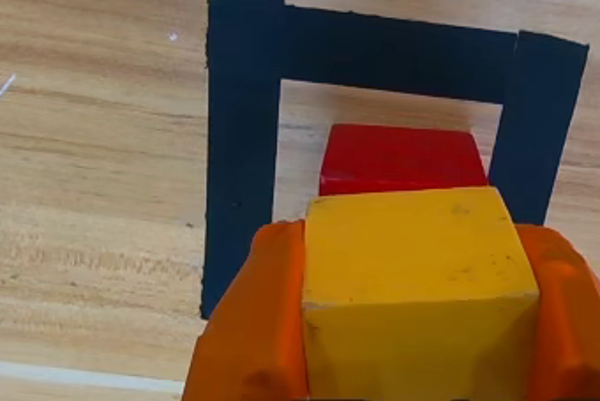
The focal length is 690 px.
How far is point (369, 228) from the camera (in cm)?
12.6
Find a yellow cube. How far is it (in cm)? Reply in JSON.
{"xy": [417, 278], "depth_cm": 11.6}
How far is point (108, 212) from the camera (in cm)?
20.9
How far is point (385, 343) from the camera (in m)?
0.117
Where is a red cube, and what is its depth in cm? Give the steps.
Pixel: (401, 159)
Endpoints: (323, 160), (478, 151)
Span in the image = √((478 − 323)² + (160 − 151)²) = 155 px
True span ≈ 4.1 cm
Depth = focal length × true span / span in the image = 690 × 4.1 / 155 = 18.3 cm
